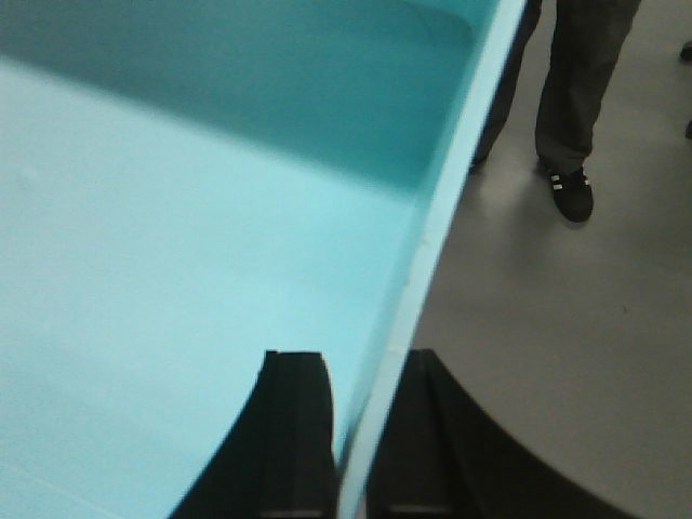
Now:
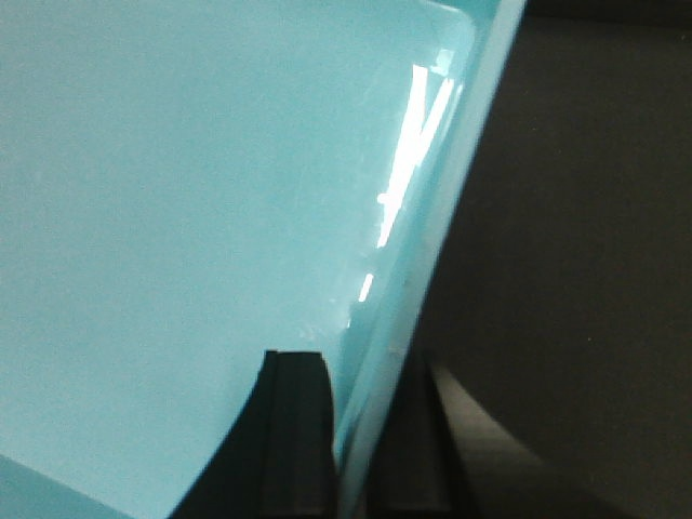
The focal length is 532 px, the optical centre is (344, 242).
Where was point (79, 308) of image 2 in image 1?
[88, 309]
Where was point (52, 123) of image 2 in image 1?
[61, 128]
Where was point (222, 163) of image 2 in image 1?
[228, 168]
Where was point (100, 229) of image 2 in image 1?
[108, 232]
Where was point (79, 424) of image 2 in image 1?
[88, 422]
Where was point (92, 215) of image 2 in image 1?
[101, 218]
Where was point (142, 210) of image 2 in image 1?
[150, 213]
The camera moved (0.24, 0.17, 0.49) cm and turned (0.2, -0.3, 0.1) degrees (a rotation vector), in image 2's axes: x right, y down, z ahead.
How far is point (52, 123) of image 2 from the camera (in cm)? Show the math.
Same point in image 1: (61, 128)
Lens distortion: small
Corrected for the turn = (61, 128) rotated by (-0.2, 0.3, -0.1) degrees = (65, 131)
Disparity in x = 65 - 52 = 13 px
Pixels from centre = 65 - 344 = -279 px
Depth = (focal length · move right - pixels from centre · move ahead) / disparity = (532 · 0.24 - (-279) · 0.49) / 13 = (127.68 - (-136.71)) / 13 = 264.39 / 13 = 20.3 cm
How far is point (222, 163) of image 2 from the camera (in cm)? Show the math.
Same point in image 1: (228, 168)
Lens distortion: small
Corrected for the turn = (228, 168) rotated by (-0.2, 0.3, -0.1) degrees = (231, 170)
Disparity in x = 231 - 222 = 9 px, too small to triangulate
Depth by eye ≈ 19.4 cm
